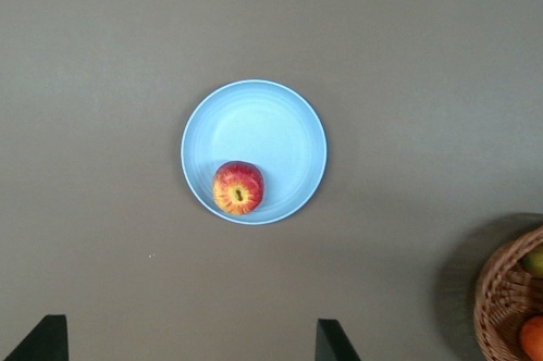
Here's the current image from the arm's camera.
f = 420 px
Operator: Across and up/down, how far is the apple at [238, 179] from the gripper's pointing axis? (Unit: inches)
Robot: Right: 1.4 in, then up: 1.3 in.
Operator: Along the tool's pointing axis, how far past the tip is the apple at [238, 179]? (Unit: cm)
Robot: ~38.5 cm.
